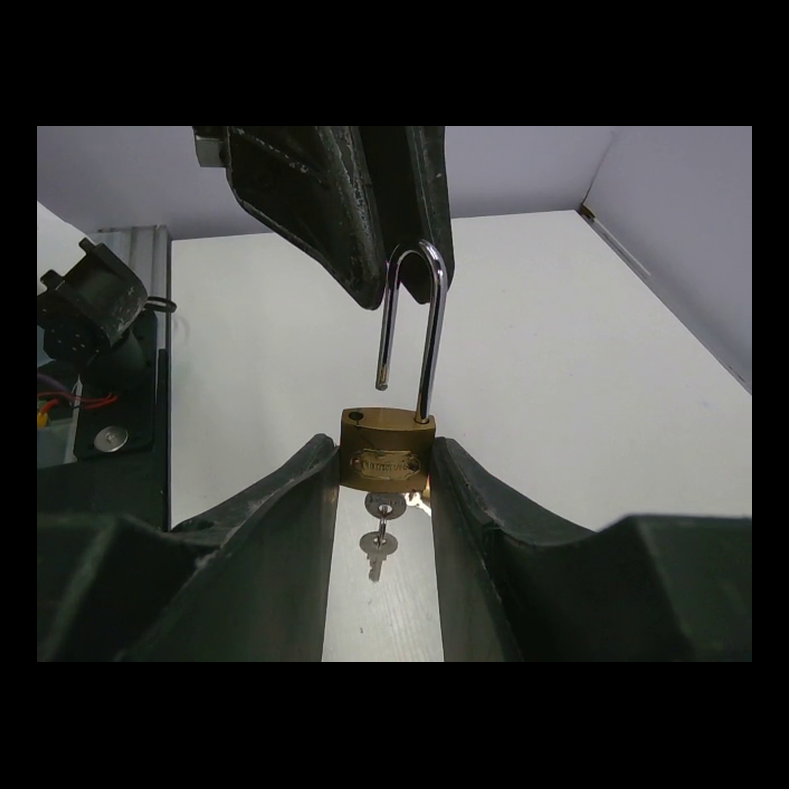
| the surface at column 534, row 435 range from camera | 488 mm |
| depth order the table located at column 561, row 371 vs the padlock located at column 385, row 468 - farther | The table |
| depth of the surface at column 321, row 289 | 601 mm |
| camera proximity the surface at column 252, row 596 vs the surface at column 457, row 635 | The surface at column 252, row 596 |
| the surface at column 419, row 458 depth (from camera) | 139 mm |
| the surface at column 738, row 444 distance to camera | 508 mm |
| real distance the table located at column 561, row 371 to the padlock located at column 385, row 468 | 470 mm |
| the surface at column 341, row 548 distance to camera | 394 mm |
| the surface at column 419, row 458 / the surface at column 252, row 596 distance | 87 mm |
